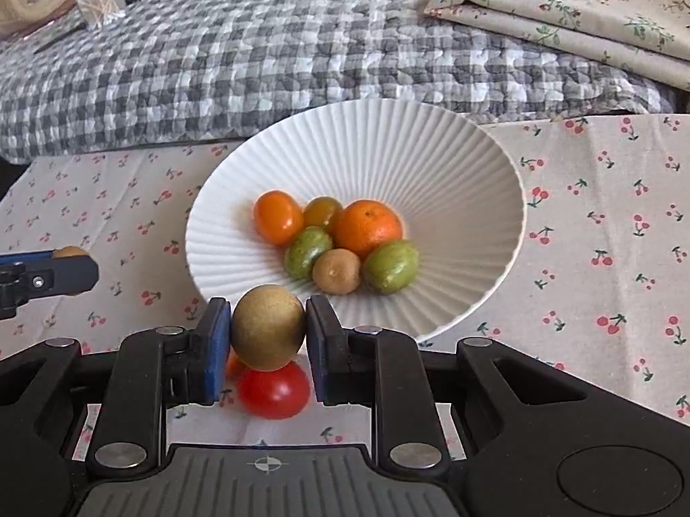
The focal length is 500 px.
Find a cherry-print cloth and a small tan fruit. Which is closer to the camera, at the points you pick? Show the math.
Cherry-print cloth: pixel (656, 280), depth ≈ 23.5 cm
Small tan fruit: pixel (337, 270), depth ≈ 28.3 cm
Comparison: 23.5 < 28.3
Closer to the camera: cherry-print cloth
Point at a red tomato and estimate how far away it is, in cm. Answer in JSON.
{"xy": [281, 392], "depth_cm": 24.7}
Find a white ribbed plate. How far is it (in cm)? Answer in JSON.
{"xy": [420, 158], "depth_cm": 34.7}
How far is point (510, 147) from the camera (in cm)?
34.7
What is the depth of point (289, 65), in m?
0.450
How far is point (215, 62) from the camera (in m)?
0.487
